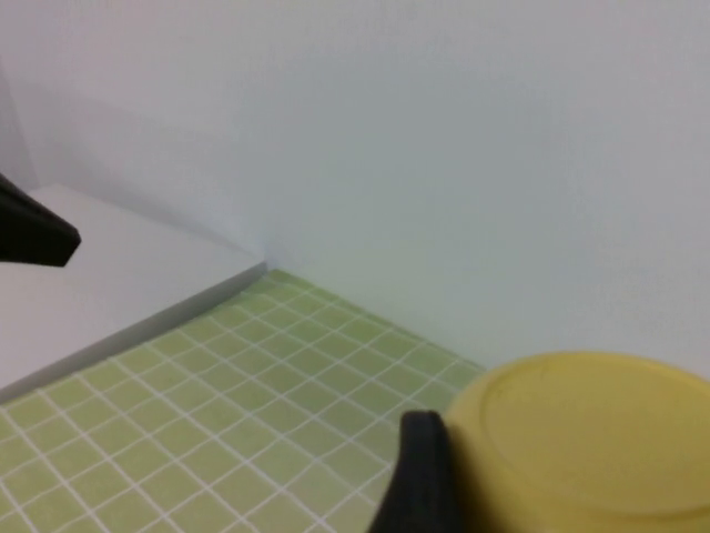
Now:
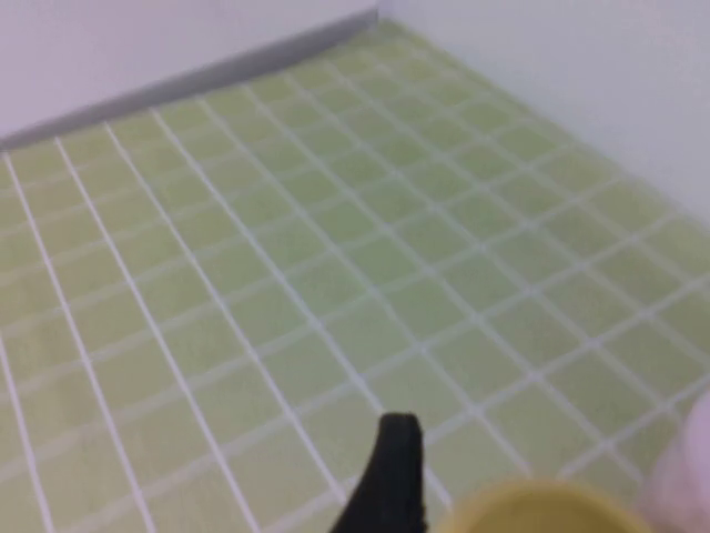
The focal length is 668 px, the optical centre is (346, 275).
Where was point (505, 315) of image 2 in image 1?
hidden
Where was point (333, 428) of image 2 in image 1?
out of view
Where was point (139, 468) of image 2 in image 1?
out of view
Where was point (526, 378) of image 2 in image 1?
hidden
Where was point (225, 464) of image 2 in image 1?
out of view
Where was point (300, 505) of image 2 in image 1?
out of view
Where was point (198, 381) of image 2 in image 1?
out of view
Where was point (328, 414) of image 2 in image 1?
out of view
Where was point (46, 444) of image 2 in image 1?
out of view
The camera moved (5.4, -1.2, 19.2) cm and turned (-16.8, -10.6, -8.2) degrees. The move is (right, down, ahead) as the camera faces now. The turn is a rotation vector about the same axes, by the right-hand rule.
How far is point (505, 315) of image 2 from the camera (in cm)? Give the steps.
In image 1: hidden, so can't triangulate
Estimated depth: about 41.5 cm
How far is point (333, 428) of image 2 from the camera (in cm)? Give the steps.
In image 1: out of view, so can't triangulate
Estimated depth: about 35.5 cm
